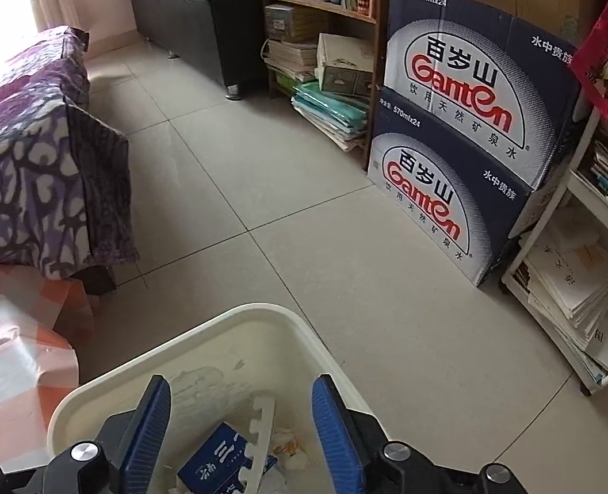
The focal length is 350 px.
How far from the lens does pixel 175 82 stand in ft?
4.148

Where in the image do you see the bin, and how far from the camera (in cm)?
(186, 336), 25.4 cm

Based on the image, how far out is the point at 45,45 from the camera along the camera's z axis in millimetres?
750

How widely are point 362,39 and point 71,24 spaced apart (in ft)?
6.047

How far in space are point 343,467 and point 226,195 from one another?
742 millimetres

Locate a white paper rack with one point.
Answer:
(589, 296)

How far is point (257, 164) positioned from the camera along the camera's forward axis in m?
0.856

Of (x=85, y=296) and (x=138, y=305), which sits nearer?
(x=85, y=296)

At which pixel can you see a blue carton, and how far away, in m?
(221, 463), 0.353 m

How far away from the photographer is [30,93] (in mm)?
428

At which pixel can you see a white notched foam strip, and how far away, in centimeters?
[258, 457], 35.6 centimeters

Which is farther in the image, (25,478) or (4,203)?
(4,203)

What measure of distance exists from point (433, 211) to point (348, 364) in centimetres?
34.4

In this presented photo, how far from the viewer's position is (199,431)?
36.8cm

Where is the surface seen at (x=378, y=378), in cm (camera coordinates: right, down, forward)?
(11.9, 19.7, 51.1)

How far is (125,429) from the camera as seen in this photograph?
0.076m

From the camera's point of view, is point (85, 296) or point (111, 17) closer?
point (85, 296)

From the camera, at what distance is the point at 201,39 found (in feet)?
3.260

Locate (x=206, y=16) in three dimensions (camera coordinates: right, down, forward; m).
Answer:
(-0.250, -0.700, 0.867)

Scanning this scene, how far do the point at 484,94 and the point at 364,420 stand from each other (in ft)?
1.803

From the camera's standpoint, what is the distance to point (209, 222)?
28.17 inches
